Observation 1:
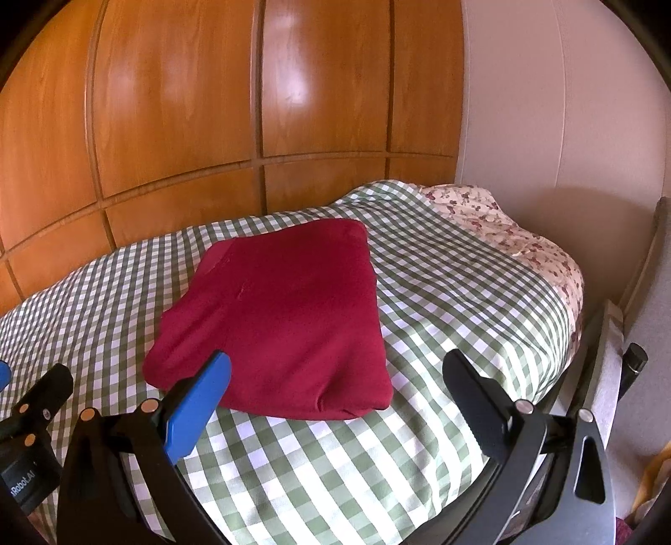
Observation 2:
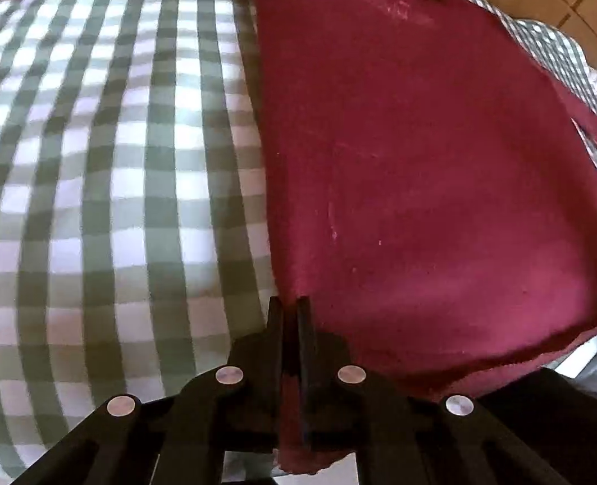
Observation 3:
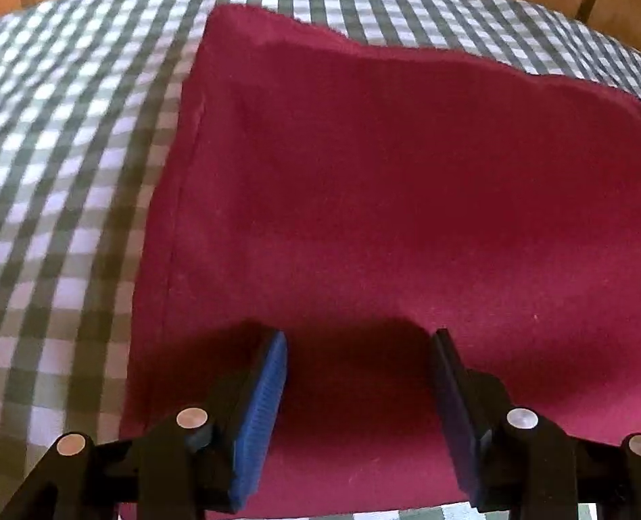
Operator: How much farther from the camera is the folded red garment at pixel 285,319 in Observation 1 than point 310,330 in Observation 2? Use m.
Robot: 0.139 metres
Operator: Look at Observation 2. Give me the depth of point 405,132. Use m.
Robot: About 0.198 metres
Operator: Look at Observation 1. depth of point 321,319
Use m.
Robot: About 0.242 metres
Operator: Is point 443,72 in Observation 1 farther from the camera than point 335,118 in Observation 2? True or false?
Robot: True
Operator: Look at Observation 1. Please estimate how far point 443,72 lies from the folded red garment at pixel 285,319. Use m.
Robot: About 0.909 metres
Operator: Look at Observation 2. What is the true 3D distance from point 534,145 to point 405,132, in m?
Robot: About 0.157 metres
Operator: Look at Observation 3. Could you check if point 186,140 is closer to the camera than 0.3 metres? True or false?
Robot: True
